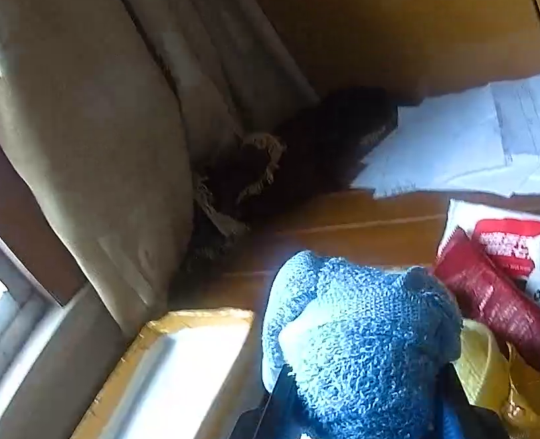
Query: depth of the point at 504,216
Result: ~23.9 cm.
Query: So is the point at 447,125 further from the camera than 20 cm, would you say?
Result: Yes.
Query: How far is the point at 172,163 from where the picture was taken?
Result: ~51.1 cm.
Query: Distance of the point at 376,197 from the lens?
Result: ~43.9 cm.
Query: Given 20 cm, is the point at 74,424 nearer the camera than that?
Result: No.
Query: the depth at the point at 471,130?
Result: ~43.1 cm.
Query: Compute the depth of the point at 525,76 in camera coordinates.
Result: ~47.4 cm.
